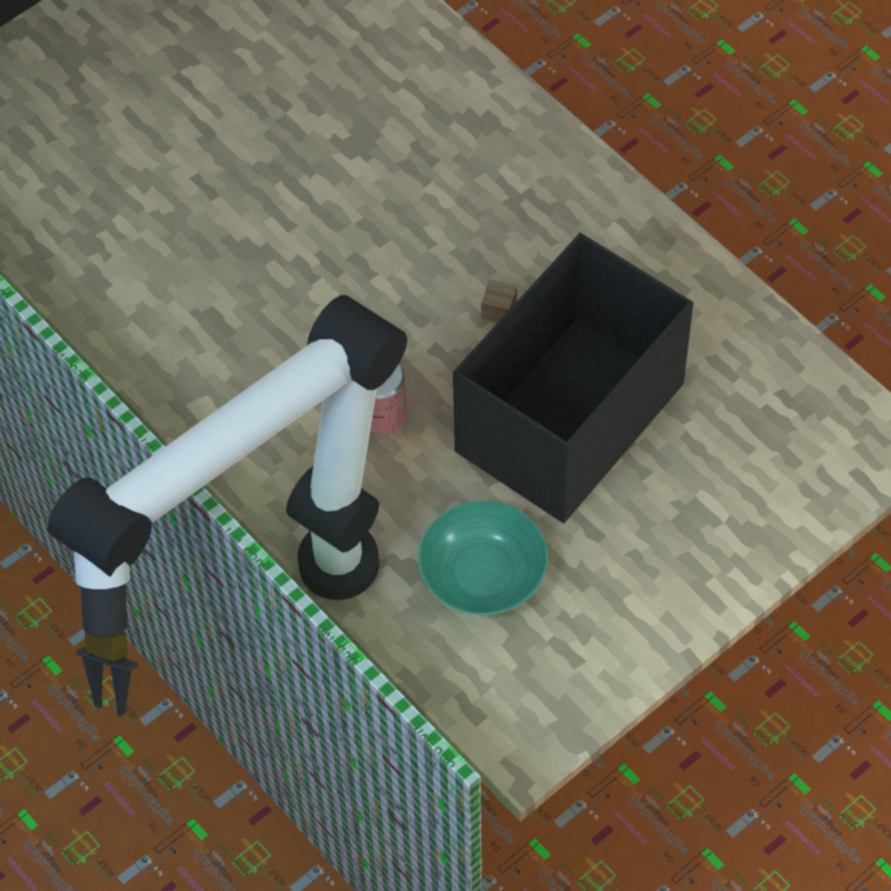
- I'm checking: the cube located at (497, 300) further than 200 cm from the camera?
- yes
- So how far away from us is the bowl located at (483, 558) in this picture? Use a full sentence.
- The distance from the camera to the bowl located at (483, 558) is 372 cm.
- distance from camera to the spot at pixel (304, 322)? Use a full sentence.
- The spot at pixel (304, 322) sits 394 cm from the camera.
